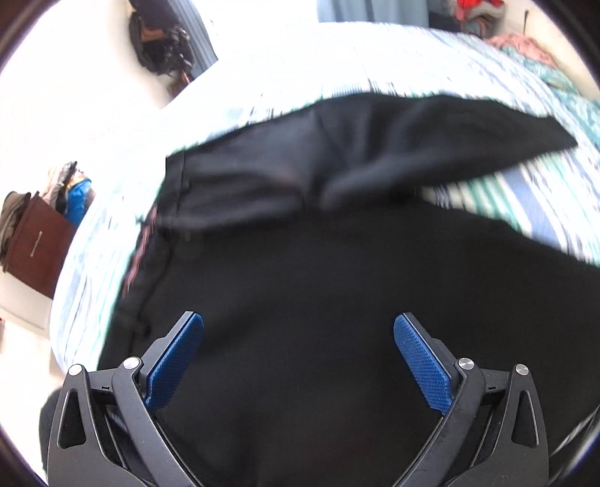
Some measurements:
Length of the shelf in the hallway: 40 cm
Input: Answer this for the image: the point at (245, 105) closer to the camera than the point at (397, 152)?
Output: nope
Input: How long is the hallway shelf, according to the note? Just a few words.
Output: 40 cm
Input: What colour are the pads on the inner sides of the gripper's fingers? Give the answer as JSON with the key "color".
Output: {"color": "blue"}
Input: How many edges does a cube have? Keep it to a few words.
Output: 12 edges
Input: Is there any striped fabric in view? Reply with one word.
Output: Yes
Input: Let me know the depth of the point @ (337, 299). (in inches)
Output: approx. 5.8in
Input: How far into the scene is the point at (357, 426), counting from the camera, in inches?
Output: approx. 4.0in
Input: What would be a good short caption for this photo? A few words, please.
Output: Gripper over dark clothing on a bed
